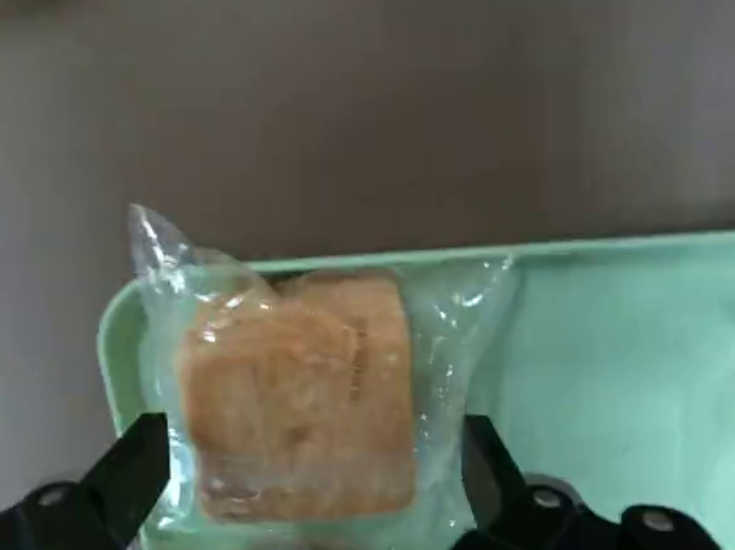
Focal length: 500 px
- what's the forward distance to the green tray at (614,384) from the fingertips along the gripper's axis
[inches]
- 1.9 inches
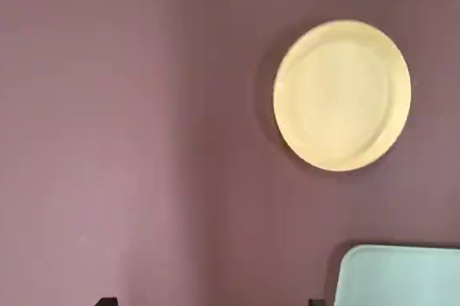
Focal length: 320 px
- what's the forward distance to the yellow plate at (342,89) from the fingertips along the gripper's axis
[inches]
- 11.6 inches
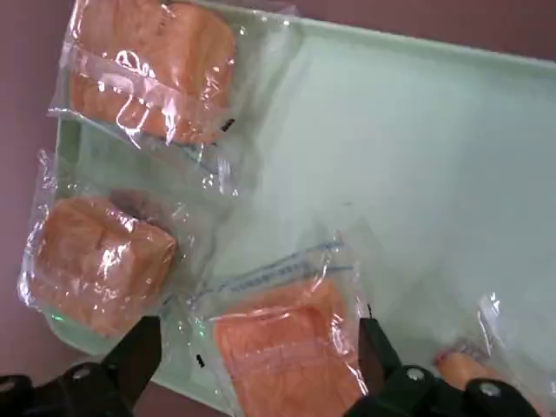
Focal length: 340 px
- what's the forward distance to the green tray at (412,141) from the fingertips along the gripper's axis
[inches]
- 2.1 inches
